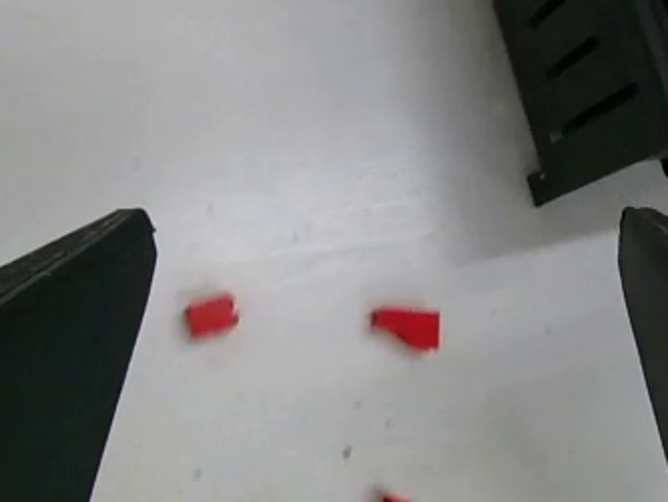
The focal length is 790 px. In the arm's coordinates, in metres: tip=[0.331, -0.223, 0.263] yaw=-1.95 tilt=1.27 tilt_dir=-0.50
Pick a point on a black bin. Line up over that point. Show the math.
Black bin: pixel (566, 79)
Going straight down, the gripper lands at: (210, 352)
Gap right in the image ≈ 0.165 m
Gap up in the image ≈ 0.138 m
Image right, in the arm's axes = (cos(yaw), sin(yaw)) = (cos(-1.95), sin(-1.95)) = (-0.370, -0.929)
Image up, in the arm's axes = (-sin(yaw), cos(yaw)) = (0.929, -0.370)
Move = gap right × image right + gap up × image up = 0.165 × (-0.370, -0.929) + 0.138 × (0.929, -0.370) = (0.067, -0.204) m
Target = tip + move = (0.331, -0.223) + (0.067, -0.204) = (0.398, -0.427) m
Length of the move = √(0.067² + (-0.204)²) = 0.215 m
Lined up before the move (within 0.02 m)? 0.215 ≥ 0.02, so no
